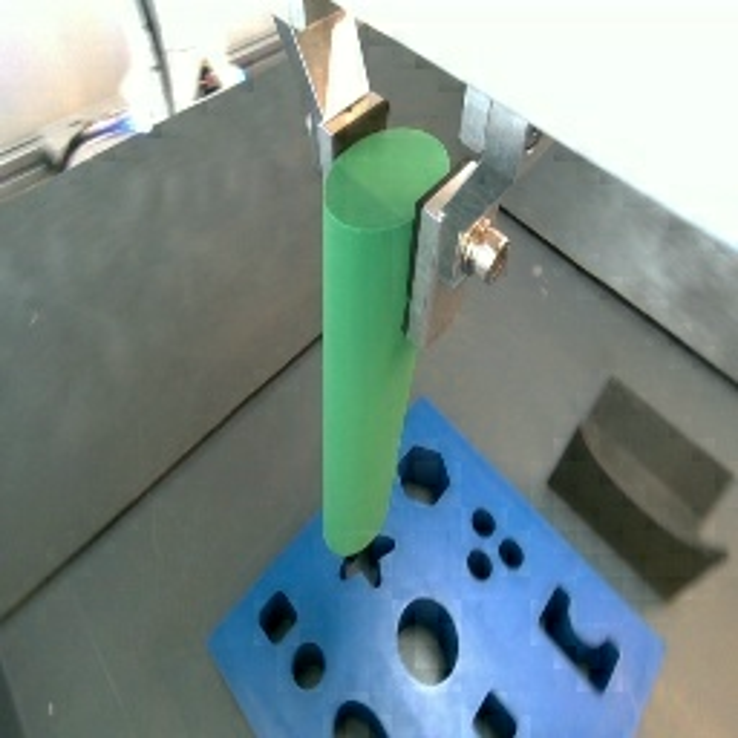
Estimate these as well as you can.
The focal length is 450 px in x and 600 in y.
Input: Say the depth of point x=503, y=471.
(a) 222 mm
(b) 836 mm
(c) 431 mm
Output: (c)
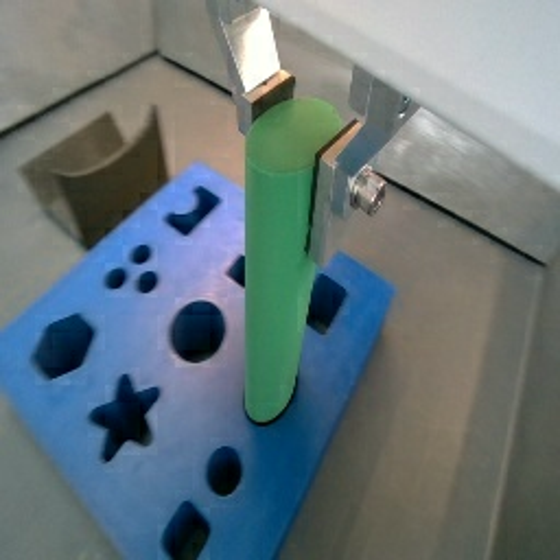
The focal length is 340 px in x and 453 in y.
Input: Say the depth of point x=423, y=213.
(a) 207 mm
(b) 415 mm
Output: (b)
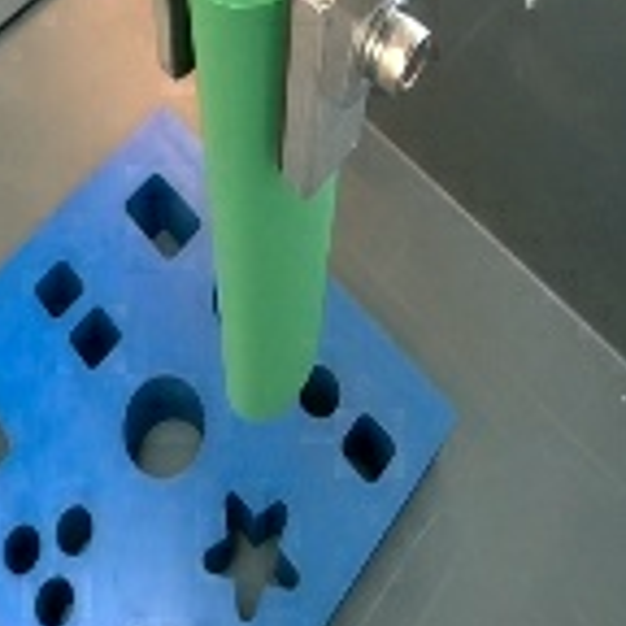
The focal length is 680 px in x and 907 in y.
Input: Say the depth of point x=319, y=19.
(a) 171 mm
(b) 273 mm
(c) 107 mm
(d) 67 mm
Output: (c)
